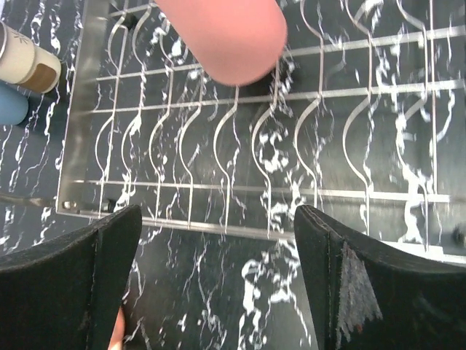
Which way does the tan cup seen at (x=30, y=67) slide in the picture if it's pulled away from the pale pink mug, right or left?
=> left
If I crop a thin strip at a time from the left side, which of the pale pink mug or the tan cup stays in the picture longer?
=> the pale pink mug
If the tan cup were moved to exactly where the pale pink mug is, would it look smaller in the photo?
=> no
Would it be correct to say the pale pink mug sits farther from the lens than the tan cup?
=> no
